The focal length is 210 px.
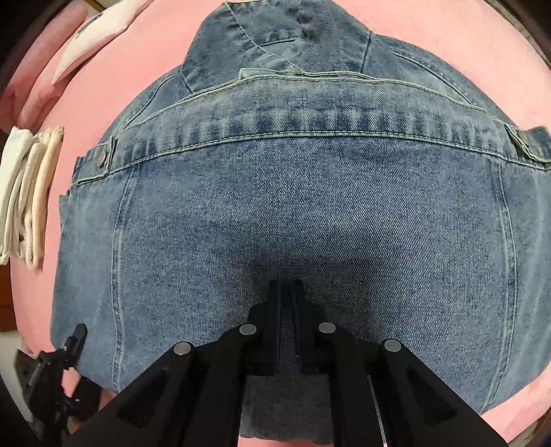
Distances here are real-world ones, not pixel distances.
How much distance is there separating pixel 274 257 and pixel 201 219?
65 millimetres

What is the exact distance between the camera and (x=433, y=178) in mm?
102

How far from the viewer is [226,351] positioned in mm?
69

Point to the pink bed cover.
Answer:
(103, 100)

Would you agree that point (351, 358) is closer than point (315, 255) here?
Yes

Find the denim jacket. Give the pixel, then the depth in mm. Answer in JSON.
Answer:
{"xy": [310, 193], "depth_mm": 128}

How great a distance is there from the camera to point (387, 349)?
0.217 ft

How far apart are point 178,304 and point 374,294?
5.63 inches

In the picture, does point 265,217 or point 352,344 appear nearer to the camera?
point 352,344

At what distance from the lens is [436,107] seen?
101mm

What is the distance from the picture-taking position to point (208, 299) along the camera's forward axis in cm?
14.2

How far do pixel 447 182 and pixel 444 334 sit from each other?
0.305 ft

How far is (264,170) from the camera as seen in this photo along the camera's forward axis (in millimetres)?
142

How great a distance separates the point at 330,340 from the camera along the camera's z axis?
74 mm

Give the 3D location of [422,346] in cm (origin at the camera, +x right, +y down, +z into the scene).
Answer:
(8.6, 6.7, 8.8)

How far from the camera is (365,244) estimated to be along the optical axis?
111 millimetres

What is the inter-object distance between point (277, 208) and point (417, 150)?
10.2cm

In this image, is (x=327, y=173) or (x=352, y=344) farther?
(x=327, y=173)

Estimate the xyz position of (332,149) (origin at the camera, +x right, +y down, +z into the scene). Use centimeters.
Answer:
(3.8, -5.4, 12.8)
